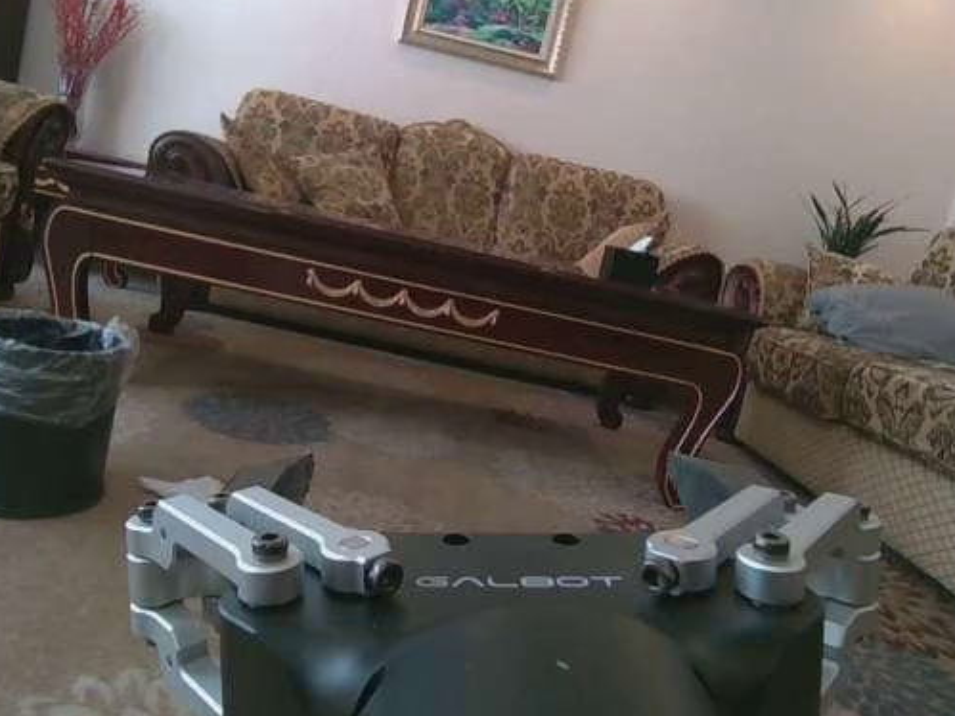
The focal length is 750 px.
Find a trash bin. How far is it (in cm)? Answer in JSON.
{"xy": [41, 378], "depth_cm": 107.7}
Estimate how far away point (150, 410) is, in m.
1.684
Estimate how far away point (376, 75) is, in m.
3.709
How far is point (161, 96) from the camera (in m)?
3.684
